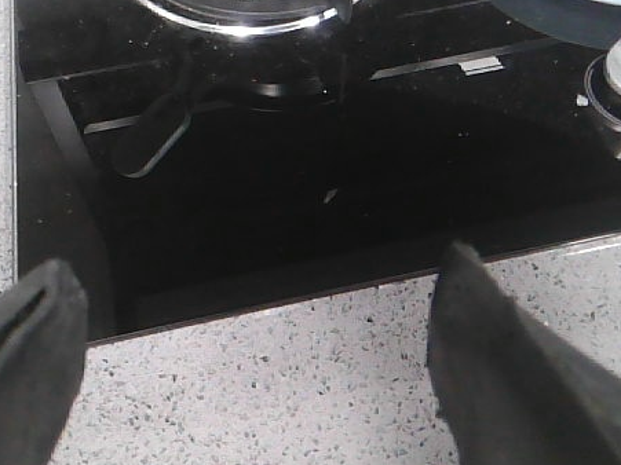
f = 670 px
Input: What is the direct line distance between the point at [179, 224] and the point at [201, 352]?
[A] 4.3 cm
[B] 3.0 cm
[C] 6.1 cm
[D] 2.1 cm
Output: [C] 6.1 cm
Input: How far off is the point at [398, 193] from whoever took this picture?
[A] 32.2 cm
[B] 14.8 cm
Output: [A] 32.2 cm
Input: How far is the point at [332, 456] located from the point at [380, 58]?
[A] 20.2 cm
[B] 43.0 cm
[C] 9.5 cm
Output: [A] 20.2 cm
Input: Which of these is closer to the viewer: the point at [380, 58] or the point at [332, 456]?
[A] the point at [332, 456]
[B] the point at [380, 58]
Output: [A] the point at [332, 456]
Input: Of the point at [164, 453] and the point at [179, 224], which is a longer way from the camera?
[A] the point at [164, 453]
[B] the point at [179, 224]
Output: [B] the point at [179, 224]
Input: Depth of the point at [201, 352] from the viewer?
[A] 15.7 cm
[B] 28.7 cm
Output: [B] 28.7 cm
Input: distance camera the point at [400, 202]
[A] 52.4 cm
[B] 32.0 cm
[C] 19.5 cm
Output: [B] 32.0 cm
